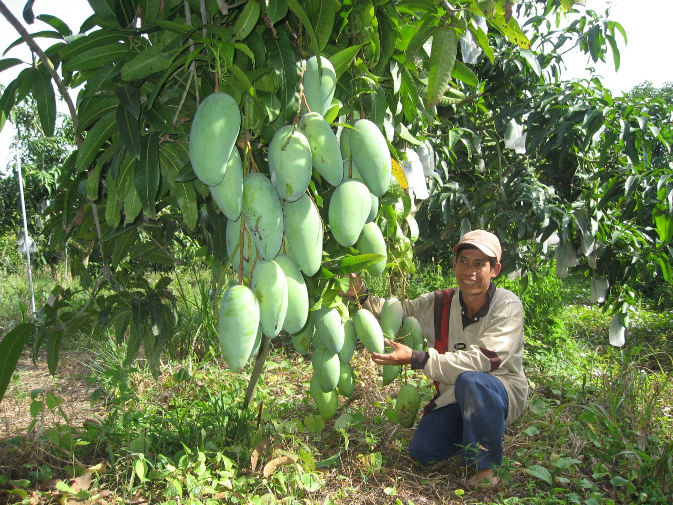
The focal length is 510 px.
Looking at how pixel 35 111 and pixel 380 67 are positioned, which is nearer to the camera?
pixel 380 67

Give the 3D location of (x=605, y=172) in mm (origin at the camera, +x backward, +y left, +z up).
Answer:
(-2725, -1428, 422)

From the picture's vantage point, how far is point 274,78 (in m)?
0.96

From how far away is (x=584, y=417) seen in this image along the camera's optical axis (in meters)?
2.32

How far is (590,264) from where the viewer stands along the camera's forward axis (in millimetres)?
2699

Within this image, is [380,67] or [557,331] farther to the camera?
[557,331]

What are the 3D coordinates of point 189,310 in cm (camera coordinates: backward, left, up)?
(-342, 98, -39)

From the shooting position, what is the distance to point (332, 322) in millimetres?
1135

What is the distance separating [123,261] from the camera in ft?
7.28

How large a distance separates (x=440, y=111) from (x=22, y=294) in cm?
444

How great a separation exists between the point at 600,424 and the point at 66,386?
282 cm

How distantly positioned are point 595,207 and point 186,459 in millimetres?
2334

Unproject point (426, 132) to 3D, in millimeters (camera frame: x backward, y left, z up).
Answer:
(-2396, -421, 558)

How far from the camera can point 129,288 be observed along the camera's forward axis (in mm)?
1602

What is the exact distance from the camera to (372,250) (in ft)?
3.92

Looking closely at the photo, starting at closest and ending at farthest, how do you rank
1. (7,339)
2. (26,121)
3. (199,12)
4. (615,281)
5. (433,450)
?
1. (199,12)
2. (7,339)
3. (433,450)
4. (615,281)
5. (26,121)

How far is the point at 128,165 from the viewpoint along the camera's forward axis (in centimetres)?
104

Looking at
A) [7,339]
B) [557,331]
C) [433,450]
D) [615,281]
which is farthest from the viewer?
[557,331]

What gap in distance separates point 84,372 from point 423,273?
3.10m

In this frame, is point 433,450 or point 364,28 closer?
point 364,28

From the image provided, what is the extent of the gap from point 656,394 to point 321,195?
1.85m

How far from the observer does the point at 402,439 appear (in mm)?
2109

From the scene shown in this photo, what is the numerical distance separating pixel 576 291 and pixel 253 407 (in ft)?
18.3
